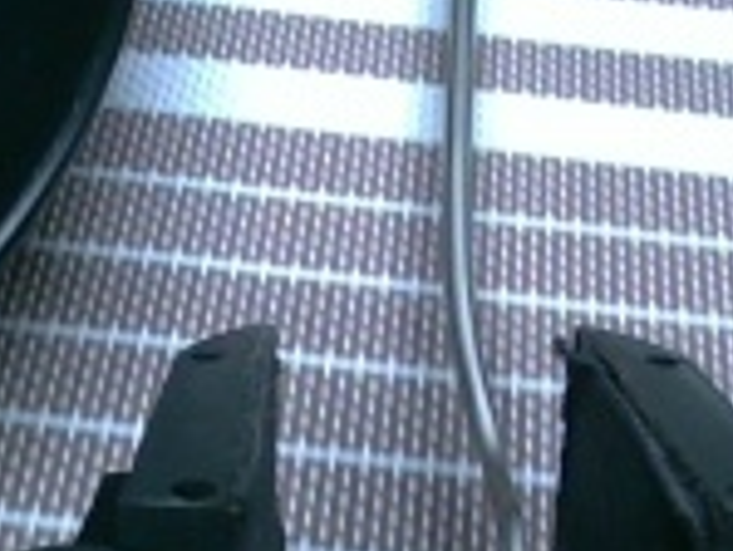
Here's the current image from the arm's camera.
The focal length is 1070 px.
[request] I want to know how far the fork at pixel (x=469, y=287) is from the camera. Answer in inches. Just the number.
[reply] 5.5
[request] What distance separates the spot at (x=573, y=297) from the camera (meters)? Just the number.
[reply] 0.142
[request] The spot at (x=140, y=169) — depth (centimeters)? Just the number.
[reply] 14.9
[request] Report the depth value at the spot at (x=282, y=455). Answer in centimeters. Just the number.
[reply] 12.6
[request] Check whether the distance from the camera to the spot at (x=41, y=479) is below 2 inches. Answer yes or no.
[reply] No
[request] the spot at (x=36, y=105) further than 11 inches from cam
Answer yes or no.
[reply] No
